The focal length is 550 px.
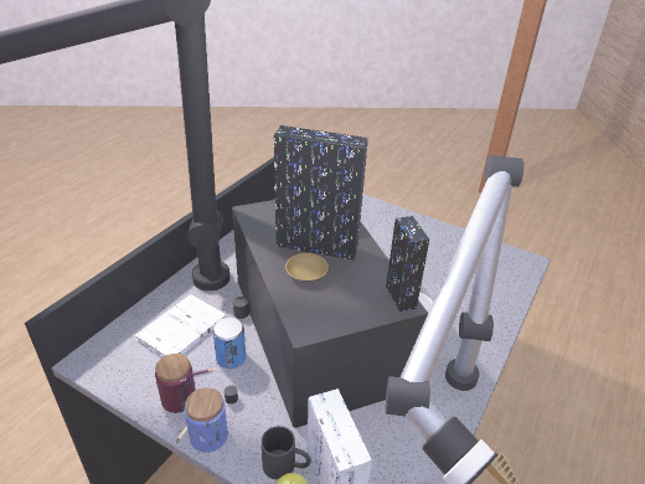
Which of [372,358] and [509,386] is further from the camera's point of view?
[509,386]

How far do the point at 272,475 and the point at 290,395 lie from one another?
16.3cm

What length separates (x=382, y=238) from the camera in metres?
1.81

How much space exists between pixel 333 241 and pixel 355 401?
37.1 centimetres

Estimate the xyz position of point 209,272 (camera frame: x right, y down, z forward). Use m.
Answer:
(-0.321, 0.087, 1.564)

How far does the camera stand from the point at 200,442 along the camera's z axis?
45.31 inches

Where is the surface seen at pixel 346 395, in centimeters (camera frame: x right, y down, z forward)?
(5.5, 34.4, 122.8)

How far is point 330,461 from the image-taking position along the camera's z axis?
98.8 centimetres

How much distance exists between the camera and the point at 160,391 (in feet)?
3.99

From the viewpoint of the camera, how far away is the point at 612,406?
2.20m

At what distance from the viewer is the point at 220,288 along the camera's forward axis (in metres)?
1.58

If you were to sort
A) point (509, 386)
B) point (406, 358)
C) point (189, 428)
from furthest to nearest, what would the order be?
point (509, 386) > point (406, 358) > point (189, 428)

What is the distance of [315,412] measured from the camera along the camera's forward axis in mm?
1034

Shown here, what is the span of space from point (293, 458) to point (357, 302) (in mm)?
346

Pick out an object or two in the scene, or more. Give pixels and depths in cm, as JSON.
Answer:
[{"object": "jar", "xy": [174, 381], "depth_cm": 118.8}, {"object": "mug", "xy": [280, 444], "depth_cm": 117.2}, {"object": "can", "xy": [230, 343], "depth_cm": 129.9}, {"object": "box", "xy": [407, 262], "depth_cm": 108.3}]

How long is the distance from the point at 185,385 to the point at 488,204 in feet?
2.46

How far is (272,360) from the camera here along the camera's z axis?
4.337 ft
